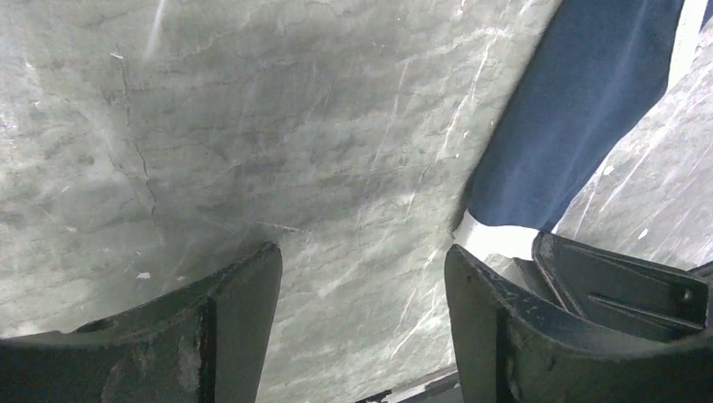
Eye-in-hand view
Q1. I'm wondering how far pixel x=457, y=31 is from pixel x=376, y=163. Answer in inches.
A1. 2.1

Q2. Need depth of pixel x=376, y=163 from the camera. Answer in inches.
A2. 6.1

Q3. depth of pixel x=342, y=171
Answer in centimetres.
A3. 14.9

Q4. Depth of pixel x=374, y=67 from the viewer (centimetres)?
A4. 13.3

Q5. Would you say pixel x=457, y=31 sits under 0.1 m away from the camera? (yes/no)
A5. no

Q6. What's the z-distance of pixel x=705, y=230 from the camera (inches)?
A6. 14.2

